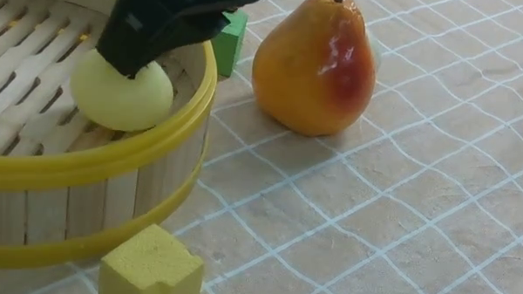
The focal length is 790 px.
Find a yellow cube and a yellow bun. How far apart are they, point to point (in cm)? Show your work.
Yellow cube: at (151, 273), depth ≈ 36.7 cm
Yellow bun: at (124, 103), depth ≈ 41.4 cm
Gap in the image plane ≈ 8.8 cm
Depth gap = 41.4 − 36.7 = 4.7 cm
Total distance = √(gap in the image plane² + depth gap²) = √(8.8² + 4.7²) = 10.0 cm
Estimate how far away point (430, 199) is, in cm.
53.5
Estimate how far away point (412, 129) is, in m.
0.597
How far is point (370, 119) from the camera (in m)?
0.593
